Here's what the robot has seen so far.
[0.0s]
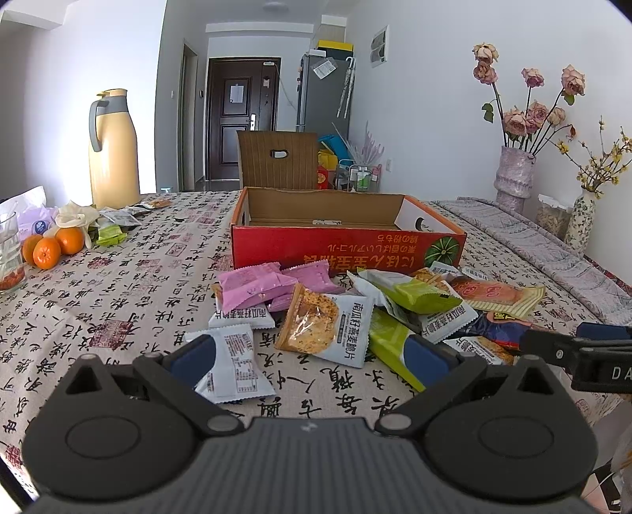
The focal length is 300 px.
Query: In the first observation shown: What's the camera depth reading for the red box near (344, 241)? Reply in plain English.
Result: Roughly 36 centimeters from the viewpoint.
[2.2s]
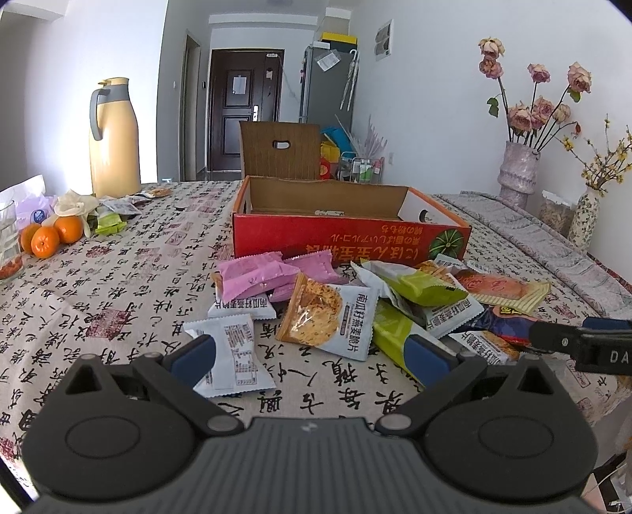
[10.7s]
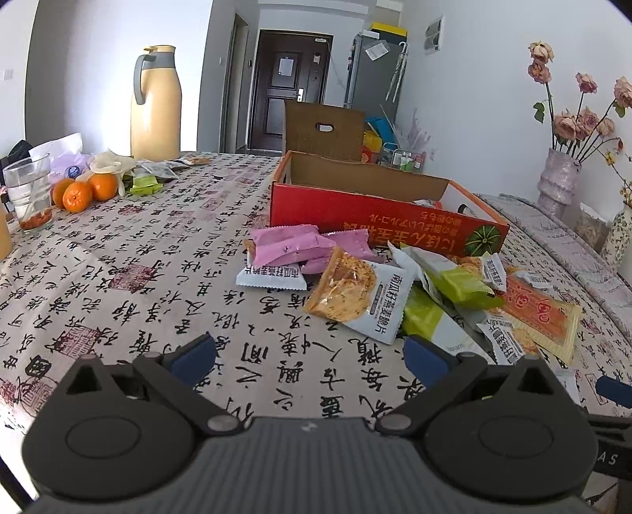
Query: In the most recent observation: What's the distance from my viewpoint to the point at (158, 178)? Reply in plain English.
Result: Looks like 51 centimeters.
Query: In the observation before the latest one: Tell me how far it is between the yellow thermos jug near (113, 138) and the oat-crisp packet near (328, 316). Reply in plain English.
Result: My estimate is 66 centimeters.
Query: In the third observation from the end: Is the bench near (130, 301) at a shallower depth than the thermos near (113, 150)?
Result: yes
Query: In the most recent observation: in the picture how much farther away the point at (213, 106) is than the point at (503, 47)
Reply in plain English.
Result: The gap is 183 centimeters.
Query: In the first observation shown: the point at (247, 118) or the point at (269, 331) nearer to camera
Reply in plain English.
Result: The point at (269, 331), I think.
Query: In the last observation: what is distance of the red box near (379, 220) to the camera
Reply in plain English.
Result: It's 34 centimeters away.
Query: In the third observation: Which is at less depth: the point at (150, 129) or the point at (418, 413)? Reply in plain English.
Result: The nearer one is the point at (418, 413).
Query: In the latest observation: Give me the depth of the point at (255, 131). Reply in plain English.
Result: Roughly 442 centimeters.
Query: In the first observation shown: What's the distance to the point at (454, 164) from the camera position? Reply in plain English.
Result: Looks like 127 centimeters.
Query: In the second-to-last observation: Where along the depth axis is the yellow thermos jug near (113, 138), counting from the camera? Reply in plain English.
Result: Maybe 54 centimeters.
